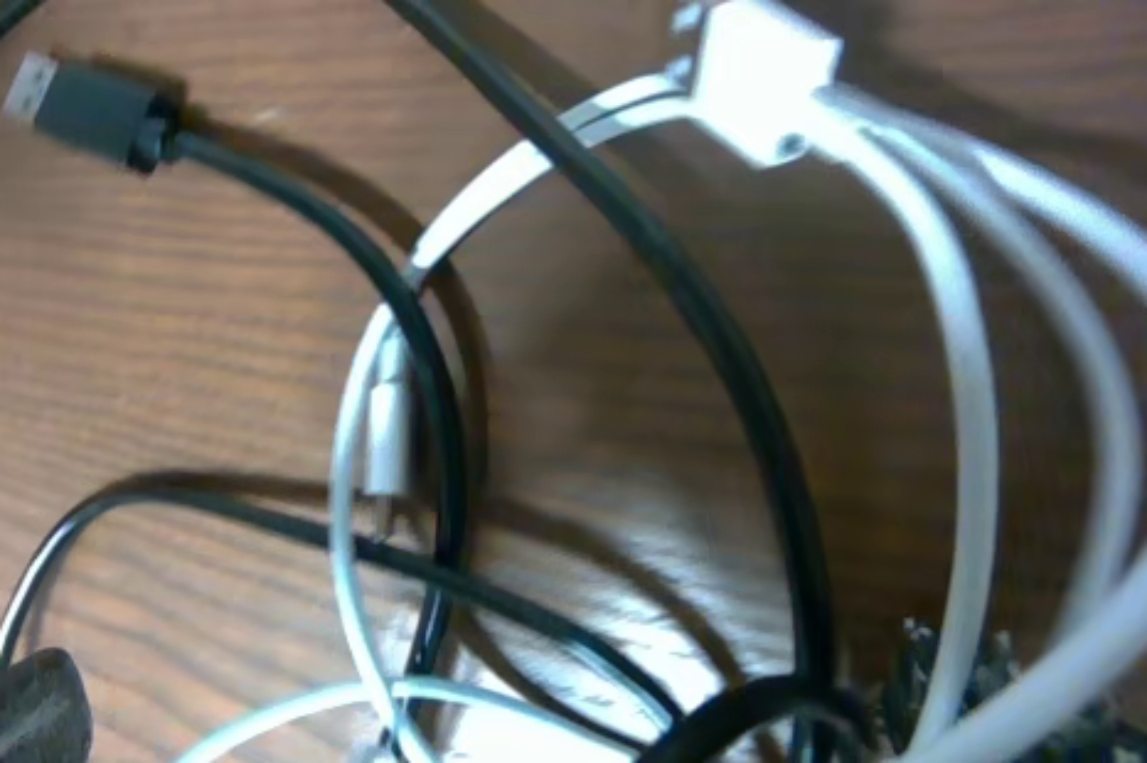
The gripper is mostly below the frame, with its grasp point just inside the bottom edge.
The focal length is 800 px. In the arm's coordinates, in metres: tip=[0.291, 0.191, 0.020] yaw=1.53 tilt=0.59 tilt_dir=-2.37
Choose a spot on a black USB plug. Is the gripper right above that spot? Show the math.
Black USB plug: pixel (107, 111)
Where the gripper would land: (550, 660)
Error right in the image ≈ -0.079 m
Error up in the image ≈ 0.091 m
Image right, in the arm's axes = (cos(yaw), sin(yaw)) = (cos(1.53), sin(1.53)) = (0.041, 0.999)
Image up, in the arm's axes = (-sin(yaw), cos(yaw)) = (-0.999, 0.041)
Move = error right × image right + error up × image up = -0.079 × (0.041, 0.999) + 0.091 × (-0.999, 0.041) = (-0.094, -0.075) m
Goal = tip + move = (0.291, 0.191) + (-0.094, -0.075) = (0.197, 0.116) m
Length of the move = √((-0.094)² + (-0.075)²) = 0.120 m
Lined up (within 0.02 m)? 0.120 ≥ 0.02, so no
